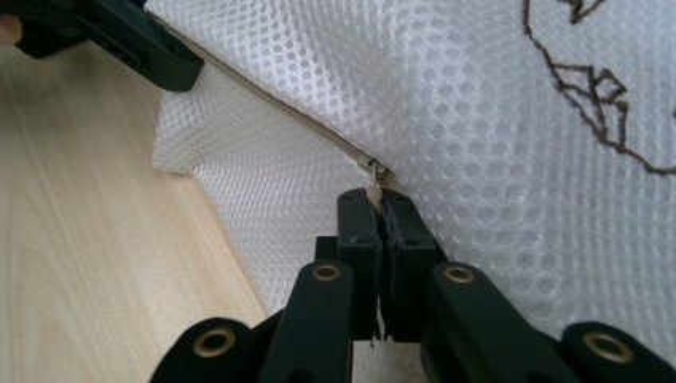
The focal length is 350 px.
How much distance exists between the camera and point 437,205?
0.082 meters

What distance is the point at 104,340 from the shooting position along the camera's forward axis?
139mm

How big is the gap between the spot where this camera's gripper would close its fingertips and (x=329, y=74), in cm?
4.7

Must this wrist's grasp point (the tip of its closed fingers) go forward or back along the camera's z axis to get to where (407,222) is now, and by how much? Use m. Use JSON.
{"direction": "back", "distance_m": 0.031}

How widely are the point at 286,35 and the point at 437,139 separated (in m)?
0.064

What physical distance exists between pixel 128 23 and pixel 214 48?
33 millimetres

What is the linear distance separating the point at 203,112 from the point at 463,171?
11.4cm

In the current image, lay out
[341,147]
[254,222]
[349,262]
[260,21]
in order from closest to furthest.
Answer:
[349,262] → [341,147] → [260,21] → [254,222]

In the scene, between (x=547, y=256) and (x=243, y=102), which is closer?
(x=547, y=256)

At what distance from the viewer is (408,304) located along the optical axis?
2.87 inches

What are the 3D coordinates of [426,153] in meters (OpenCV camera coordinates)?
(0.025, -0.011, 0.098)

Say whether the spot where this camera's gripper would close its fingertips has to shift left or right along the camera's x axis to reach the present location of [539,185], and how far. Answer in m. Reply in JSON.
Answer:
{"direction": "right", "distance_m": 0.042}

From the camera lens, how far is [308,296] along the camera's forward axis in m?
0.061

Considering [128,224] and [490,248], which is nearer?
[490,248]

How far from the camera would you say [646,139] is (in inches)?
3.17

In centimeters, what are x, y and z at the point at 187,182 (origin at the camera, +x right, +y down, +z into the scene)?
(-7.6, -0.4, 17.5)

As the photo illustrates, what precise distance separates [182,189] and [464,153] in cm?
13.8

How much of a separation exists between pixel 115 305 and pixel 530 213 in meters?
0.160

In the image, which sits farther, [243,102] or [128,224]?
[128,224]

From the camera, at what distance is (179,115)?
157mm

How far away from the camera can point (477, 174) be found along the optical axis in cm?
9.0

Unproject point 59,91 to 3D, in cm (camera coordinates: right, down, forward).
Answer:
(-17.6, -6.3, 21.8)

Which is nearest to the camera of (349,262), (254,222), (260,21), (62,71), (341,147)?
(349,262)

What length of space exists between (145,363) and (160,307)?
21 millimetres

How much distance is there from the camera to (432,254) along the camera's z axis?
7.2cm

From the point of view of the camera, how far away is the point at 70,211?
0.172 metres

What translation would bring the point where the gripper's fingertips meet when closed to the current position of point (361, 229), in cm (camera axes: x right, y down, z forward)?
(-0.3, 0.2, -3.3)
